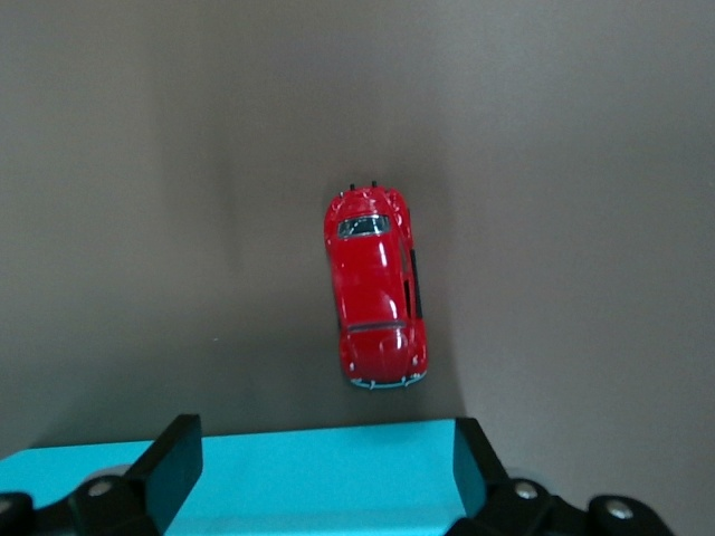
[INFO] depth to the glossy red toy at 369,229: 18.8 cm
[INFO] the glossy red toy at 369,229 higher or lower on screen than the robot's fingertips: Higher
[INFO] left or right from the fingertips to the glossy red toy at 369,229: Right
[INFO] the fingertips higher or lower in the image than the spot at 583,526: Higher
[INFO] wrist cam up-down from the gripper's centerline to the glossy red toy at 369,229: 7.4 cm up
